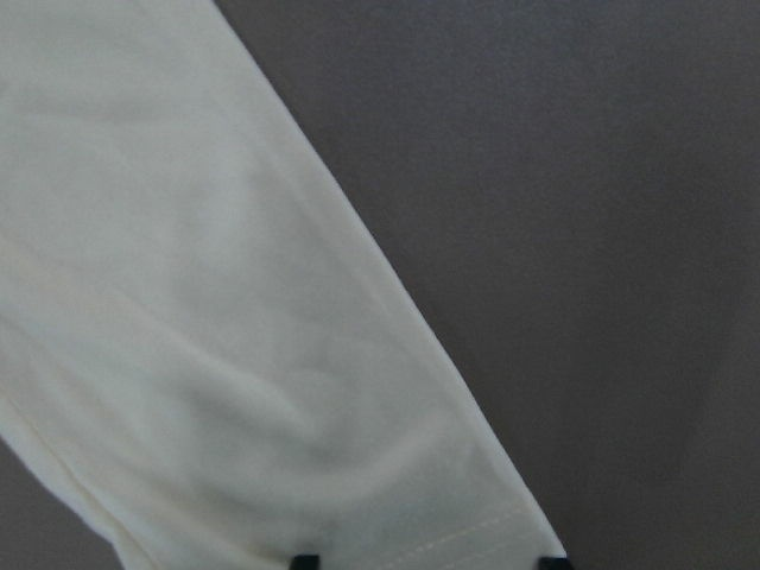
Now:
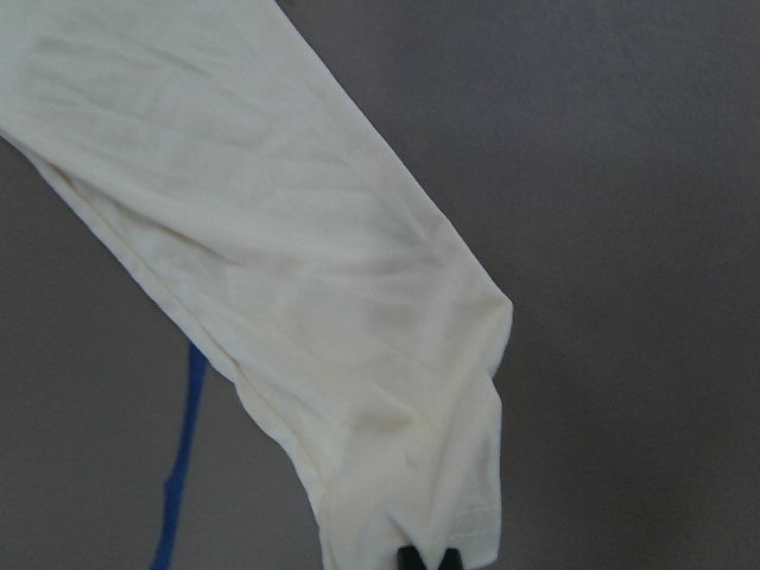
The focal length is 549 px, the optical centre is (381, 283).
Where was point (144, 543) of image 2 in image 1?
out of view
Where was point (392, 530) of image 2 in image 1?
out of view
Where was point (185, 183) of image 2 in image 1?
out of view
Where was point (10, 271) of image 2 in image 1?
out of view
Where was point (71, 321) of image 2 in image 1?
out of view
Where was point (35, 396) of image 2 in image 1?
out of view
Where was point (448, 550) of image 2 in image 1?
out of view
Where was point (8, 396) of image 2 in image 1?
out of view
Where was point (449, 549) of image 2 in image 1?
out of view
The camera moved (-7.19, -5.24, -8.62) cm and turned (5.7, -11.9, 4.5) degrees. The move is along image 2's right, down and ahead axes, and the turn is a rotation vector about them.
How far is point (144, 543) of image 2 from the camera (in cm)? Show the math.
In image 1: out of view, so can't triangulate
Estimated depth ≈ 27.7 cm
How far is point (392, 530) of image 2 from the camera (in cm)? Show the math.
In image 1: out of view, so can't triangulate
Estimated depth ≈ 15.9 cm
